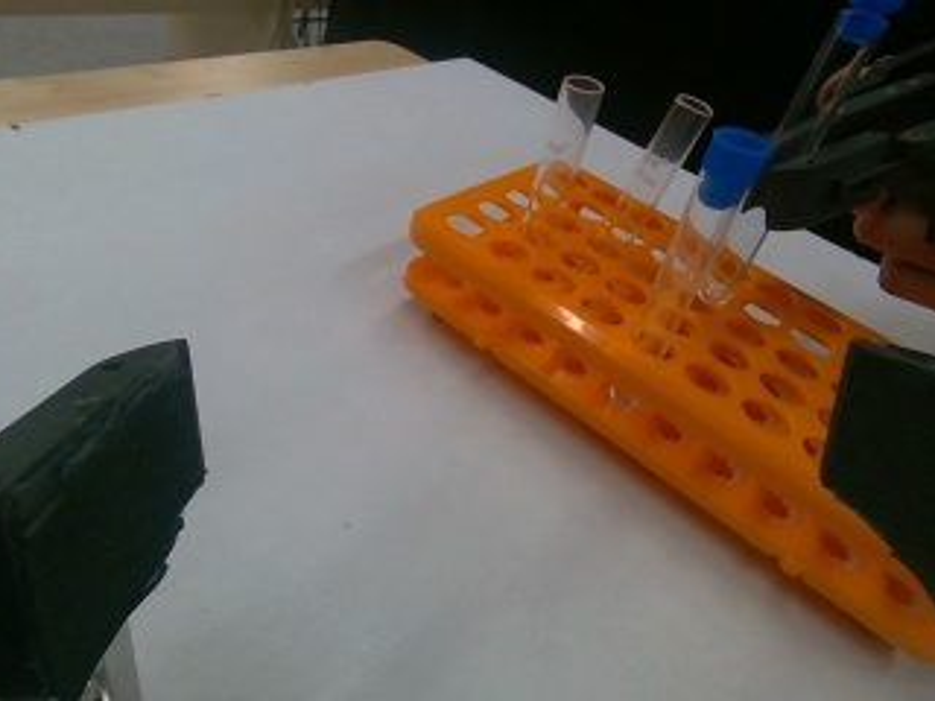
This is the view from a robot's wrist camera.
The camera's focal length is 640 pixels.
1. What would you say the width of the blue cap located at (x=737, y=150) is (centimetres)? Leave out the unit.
1.5
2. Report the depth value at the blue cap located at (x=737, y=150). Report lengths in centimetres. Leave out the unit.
17.6
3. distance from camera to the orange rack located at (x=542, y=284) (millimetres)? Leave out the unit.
257
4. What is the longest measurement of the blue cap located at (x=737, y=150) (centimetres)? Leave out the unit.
2.4
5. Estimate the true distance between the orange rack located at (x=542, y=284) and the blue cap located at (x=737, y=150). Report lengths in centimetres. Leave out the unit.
9.6
